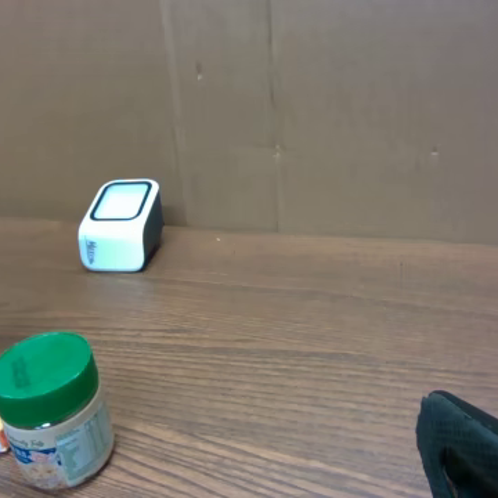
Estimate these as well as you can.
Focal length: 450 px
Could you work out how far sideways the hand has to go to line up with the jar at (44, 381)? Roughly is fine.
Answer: The arm's lateral step to align the jaws with the jar at (44, 381) is 10 cm to the left.
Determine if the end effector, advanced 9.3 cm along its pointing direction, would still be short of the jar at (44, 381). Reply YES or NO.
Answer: YES
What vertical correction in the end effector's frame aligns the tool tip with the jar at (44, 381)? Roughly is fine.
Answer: The TCP, moving up or down in the end effector's frame to center on the jar at (44, 381), needs to go 11 cm down.
